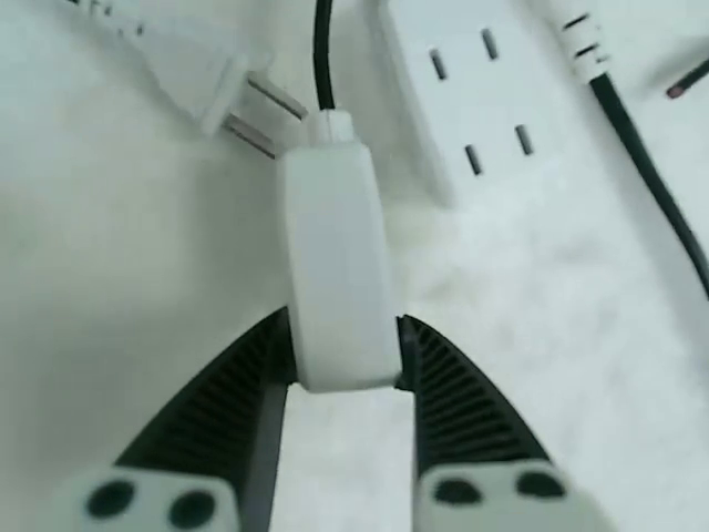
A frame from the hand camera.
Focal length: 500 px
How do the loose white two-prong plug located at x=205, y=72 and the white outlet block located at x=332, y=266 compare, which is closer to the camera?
Of the loose white two-prong plug located at x=205, y=72 and the white outlet block located at x=332, y=266, the lower depth value goes to the white outlet block.
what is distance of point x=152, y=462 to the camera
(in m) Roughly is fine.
In camera coordinates, point x=152, y=462 has a depth of 0.08 metres.
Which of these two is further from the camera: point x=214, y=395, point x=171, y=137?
Of the two, point x=214, y=395 and point x=171, y=137, the farther is point x=171, y=137.
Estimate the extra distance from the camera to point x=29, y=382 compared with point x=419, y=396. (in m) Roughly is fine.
Relative to point x=419, y=396, point x=29, y=382 is further back by 0.05 metres.
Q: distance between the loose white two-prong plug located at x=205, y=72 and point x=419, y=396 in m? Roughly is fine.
Taking depth into account, the loose white two-prong plug located at x=205, y=72 and point x=419, y=396 are 0.10 metres apart.
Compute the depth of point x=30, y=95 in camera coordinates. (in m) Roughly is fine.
The estimated depth of point x=30, y=95 from the camera is 0.15 metres.
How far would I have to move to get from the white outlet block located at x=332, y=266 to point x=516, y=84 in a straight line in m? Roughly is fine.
The distance separating the white outlet block located at x=332, y=266 and point x=516, y=84 is roughly 0.06 metres.
